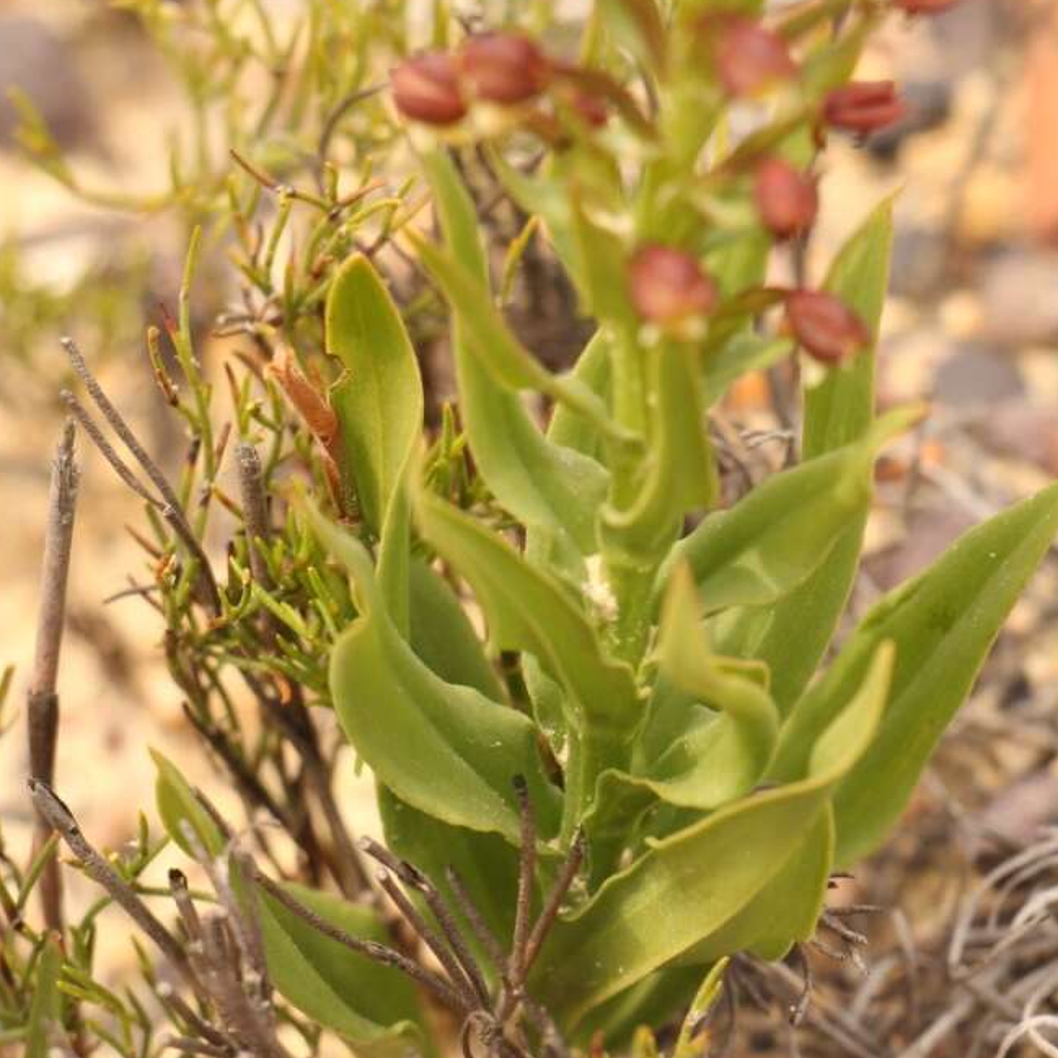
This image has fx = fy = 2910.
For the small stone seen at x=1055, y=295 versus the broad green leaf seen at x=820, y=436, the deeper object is the small stone.
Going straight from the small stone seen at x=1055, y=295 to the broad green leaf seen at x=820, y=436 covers 273 mm.
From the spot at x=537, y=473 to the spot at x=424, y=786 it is 50 mm.
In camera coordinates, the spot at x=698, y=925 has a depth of 420 mm.
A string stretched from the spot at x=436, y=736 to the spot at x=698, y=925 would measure 47 mm.
